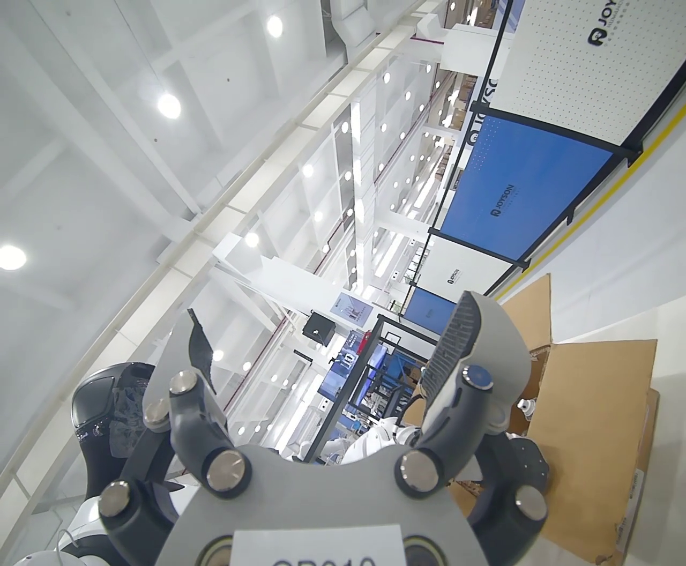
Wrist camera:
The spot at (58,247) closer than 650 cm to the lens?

Yes

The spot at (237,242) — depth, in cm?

Roughly 416 cm

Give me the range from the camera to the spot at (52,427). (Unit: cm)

Roughly 349 cm

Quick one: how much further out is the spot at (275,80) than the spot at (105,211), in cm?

Roughly 97 cm

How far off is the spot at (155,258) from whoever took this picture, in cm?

Roughly 449 cm

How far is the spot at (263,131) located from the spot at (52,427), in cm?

Roughly 595 cm

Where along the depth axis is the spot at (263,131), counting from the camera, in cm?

Roughly 498 cm

